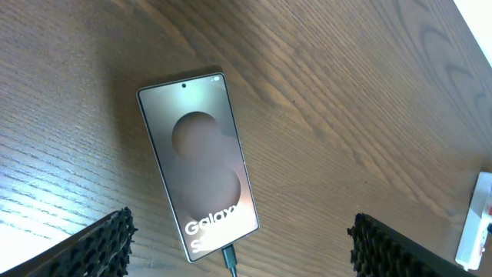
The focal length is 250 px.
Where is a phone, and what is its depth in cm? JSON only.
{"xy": [185, 105], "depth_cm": 21.3}
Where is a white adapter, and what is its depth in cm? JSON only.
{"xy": [479, 218], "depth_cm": 52.4}
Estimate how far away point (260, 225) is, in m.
0.272
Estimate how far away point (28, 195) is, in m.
0.173
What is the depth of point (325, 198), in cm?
31.9
